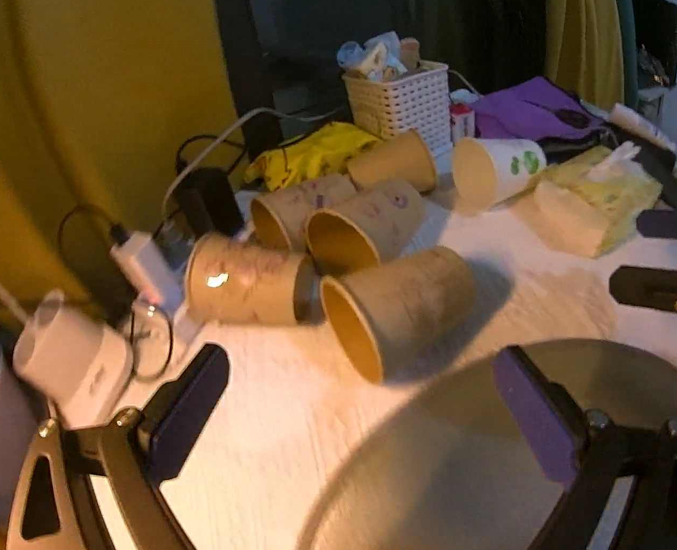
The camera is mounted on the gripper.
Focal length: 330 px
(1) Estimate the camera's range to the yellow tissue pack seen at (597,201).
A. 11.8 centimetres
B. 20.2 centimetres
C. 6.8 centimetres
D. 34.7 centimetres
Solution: B
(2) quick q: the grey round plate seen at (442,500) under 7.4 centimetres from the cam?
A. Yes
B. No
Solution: B
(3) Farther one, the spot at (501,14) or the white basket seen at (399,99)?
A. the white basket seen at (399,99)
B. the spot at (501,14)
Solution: B
